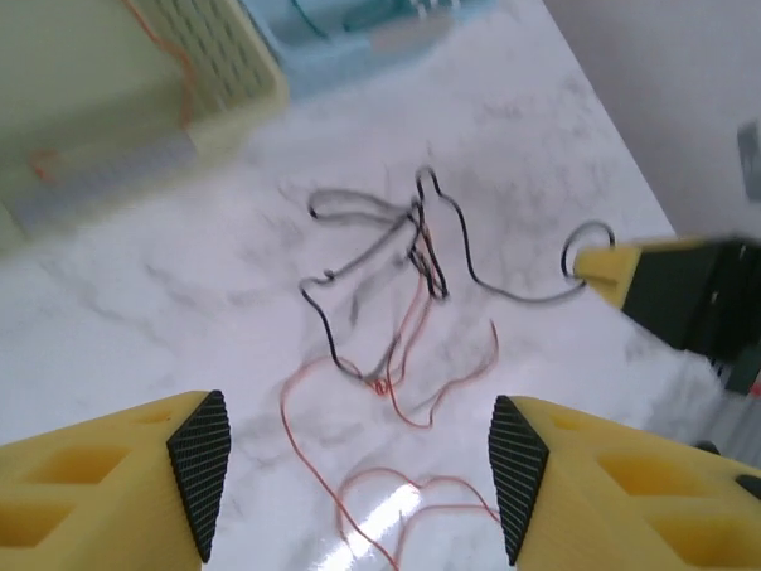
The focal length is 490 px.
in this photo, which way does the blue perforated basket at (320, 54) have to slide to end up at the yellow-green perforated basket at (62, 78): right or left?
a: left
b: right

a: left

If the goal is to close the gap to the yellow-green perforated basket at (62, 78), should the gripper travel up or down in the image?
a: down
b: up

b: up

